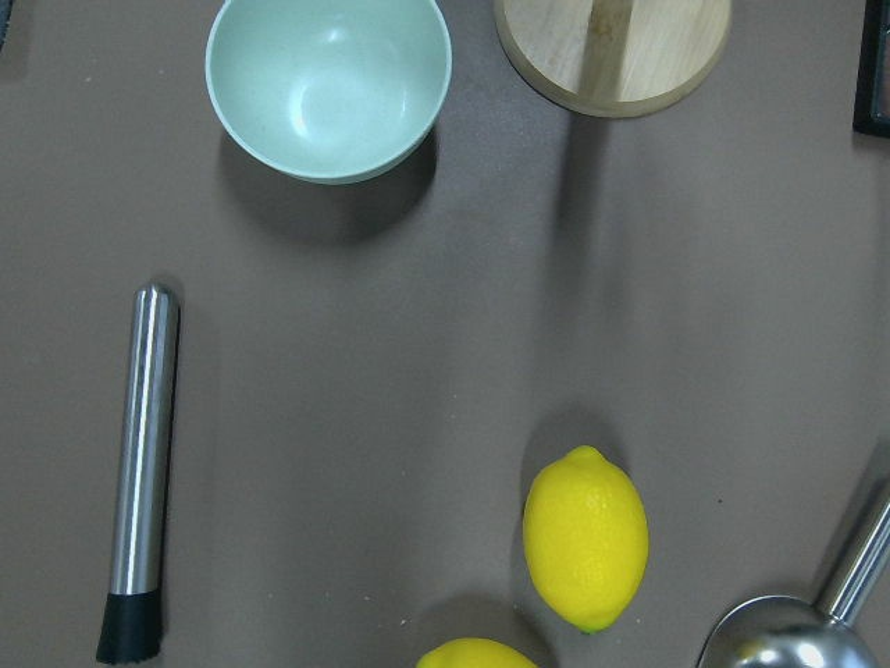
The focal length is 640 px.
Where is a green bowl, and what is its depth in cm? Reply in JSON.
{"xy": [328, 89], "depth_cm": 40.0}
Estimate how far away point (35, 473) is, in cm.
37.6
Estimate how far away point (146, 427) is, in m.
0.360
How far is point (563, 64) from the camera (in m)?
0.396
